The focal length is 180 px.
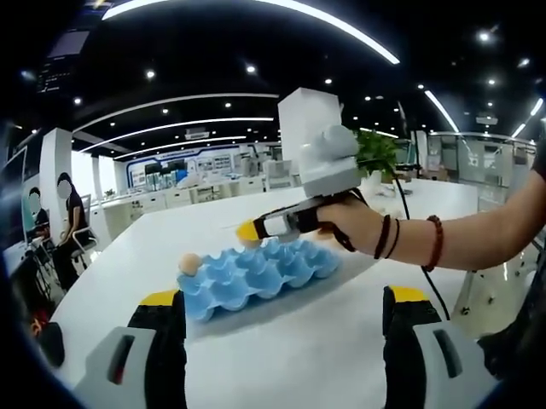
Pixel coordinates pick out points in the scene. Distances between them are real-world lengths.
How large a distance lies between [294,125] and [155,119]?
153.38 inches

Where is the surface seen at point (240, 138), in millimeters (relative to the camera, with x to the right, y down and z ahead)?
(-1476, -2442, 6091)

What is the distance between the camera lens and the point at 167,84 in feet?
7.940

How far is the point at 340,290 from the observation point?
233 millimetres

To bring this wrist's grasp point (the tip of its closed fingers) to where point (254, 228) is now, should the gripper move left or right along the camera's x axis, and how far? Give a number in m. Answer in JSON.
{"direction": "left", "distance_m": 0.033}

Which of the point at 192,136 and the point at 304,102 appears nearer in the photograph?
the point at 304,102

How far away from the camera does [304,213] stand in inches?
8.10

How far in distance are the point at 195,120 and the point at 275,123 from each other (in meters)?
2.652

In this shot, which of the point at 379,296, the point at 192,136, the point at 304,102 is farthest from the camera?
the point at 192,136

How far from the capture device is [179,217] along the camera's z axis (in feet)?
2.446

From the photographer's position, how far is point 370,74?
8.903 feet

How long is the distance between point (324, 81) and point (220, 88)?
2288 millimetres

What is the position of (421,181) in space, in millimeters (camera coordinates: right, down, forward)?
(1250, -218, 1255)

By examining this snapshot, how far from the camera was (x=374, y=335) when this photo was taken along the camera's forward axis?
0.141 metres

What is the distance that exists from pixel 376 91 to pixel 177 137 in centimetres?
629.6

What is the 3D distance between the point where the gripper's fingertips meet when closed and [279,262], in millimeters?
139

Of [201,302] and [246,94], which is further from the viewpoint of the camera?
[246,94]

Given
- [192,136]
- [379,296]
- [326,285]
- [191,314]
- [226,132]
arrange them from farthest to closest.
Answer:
1. [226,132]
2. [192,136]
3. [326,285]
4. [379,296]
5. [191,314]

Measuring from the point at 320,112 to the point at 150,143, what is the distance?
5.574 metres

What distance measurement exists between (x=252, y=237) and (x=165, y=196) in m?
2.684

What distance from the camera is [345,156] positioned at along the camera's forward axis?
19.2 cm

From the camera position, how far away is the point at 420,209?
21.84 inches

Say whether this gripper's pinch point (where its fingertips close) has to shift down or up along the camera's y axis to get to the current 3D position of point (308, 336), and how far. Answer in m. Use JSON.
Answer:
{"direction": "down", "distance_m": 0.093}

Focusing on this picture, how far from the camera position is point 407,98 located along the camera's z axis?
3.333 m

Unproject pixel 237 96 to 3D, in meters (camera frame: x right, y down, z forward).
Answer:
(-1.102, -2.773, 3.885)

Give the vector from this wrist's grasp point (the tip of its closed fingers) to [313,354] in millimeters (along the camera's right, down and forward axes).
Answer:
(35, 99, 10)

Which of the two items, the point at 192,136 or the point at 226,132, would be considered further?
the point at 226,132
